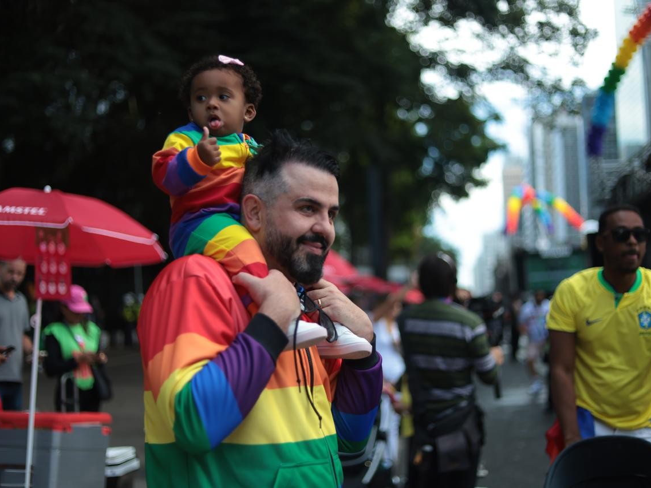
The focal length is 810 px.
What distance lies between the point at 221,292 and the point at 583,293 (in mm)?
2851

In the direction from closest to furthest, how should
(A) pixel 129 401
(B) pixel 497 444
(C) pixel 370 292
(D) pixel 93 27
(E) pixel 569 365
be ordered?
(E) pixel 569 365 → (B) pixel 497 444 → (D) pixel 93 27 → (A) pixel 129 401 → (C) pixel 370 292

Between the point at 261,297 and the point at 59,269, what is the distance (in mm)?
4356

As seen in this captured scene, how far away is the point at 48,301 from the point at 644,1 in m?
7.13

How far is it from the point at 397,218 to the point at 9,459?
96.9ft

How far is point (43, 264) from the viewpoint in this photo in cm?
585

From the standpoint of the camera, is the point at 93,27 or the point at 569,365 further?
the point at 93,27

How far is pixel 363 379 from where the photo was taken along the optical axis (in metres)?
2.37

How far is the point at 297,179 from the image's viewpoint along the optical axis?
2.10 metres

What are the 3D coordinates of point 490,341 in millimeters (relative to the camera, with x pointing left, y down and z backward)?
(-1295, 762, -6287)

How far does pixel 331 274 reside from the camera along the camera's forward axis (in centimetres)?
1398

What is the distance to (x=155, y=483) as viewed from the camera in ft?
6.63

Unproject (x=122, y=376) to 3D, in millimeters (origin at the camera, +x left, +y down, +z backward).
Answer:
(4923, 3204, -19586)

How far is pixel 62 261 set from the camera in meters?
5.94

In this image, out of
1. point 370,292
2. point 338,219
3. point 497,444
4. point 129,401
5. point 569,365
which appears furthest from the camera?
point 338,219

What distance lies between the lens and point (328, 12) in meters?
15.5

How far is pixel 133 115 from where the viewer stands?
17.2m

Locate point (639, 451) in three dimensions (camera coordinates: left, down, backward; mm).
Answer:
(-1318, 869, -3359)

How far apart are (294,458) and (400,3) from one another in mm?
19763

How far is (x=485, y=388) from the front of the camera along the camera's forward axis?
17563mm

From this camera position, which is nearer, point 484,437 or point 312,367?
point 312,367

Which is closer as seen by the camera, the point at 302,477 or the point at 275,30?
the point at 302,477

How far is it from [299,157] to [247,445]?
76 cm
